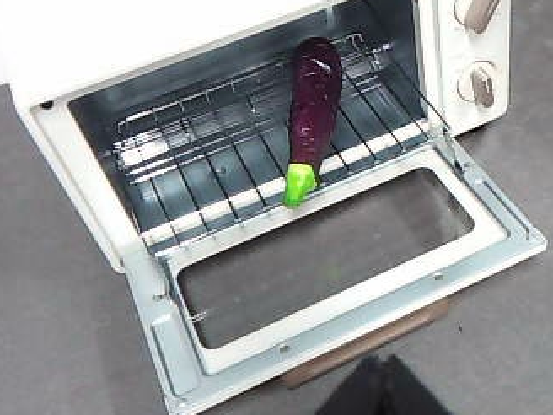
From where the picture was taken, the spot at <289, 404> is about 552 millimetres away.
Weighing the spot at <51, 253> against the spot at <368, 348> for camera distance, the nearer is the spot at <368, 348>.
Looking through the camera, the eggplant at pixel <312, 113> is about 581 millimetres away.
The camera depth at the spot at <327, 267> is 627 millimetres.
The distance between the camera and the spot at <484, 177> comes out to 594 millimetres.
Straight-line distance, the spot at <484, 177> to the eggplant at pixel <312, 113>: 146 millimetres.
